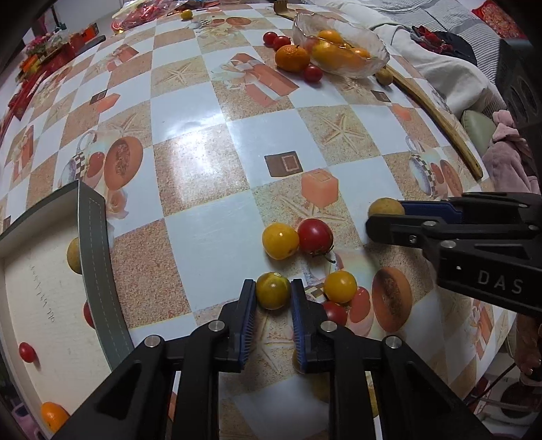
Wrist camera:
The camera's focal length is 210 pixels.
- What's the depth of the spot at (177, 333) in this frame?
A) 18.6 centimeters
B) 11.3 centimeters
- B
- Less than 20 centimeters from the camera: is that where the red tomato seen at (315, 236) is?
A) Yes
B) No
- A
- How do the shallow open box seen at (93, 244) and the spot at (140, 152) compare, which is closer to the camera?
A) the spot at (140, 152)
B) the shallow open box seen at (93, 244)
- B
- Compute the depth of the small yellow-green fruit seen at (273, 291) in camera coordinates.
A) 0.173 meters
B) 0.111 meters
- B
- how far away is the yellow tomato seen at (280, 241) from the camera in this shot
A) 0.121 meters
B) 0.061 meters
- A
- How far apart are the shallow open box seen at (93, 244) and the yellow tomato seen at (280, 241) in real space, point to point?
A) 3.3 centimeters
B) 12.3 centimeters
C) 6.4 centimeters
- B
